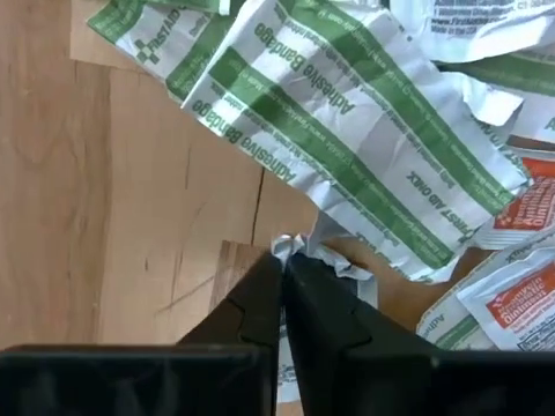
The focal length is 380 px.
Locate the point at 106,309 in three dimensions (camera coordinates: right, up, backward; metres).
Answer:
(-0.045, -0.027, -0.095)

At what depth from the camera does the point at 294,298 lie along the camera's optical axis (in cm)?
8.6

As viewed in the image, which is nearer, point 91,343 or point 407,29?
point 407,29

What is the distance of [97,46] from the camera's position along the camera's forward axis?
0.071 metres

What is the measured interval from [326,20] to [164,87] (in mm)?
34

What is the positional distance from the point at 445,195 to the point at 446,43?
32 mm

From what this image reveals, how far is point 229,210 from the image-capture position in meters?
0.088

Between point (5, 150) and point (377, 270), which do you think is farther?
point (377, 270)

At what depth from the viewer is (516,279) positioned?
0.336 ft

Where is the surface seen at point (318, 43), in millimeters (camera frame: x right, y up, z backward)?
(8, 31, -71)

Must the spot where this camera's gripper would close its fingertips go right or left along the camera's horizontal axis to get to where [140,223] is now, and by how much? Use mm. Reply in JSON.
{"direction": "left", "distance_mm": 34}

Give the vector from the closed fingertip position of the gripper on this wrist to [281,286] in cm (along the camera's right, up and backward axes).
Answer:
(0.0, 0.2, 2.3)

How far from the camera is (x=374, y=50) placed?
74mm

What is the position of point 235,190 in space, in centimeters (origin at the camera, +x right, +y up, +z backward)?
(-1.0, 0.4, -8.6)

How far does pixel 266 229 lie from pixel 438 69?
0.167 ft

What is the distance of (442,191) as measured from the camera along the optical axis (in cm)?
8.5

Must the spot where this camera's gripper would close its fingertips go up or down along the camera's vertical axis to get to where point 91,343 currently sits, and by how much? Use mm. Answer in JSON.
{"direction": "down", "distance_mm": 18}

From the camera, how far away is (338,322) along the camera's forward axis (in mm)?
67

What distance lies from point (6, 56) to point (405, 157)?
0.275 ft

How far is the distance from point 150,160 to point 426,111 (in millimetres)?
59

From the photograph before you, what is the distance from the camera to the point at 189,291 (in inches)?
3.76

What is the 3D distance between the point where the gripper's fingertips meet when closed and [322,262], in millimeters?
17

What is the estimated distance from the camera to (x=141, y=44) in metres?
0.071

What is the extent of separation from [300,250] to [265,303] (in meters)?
0.024
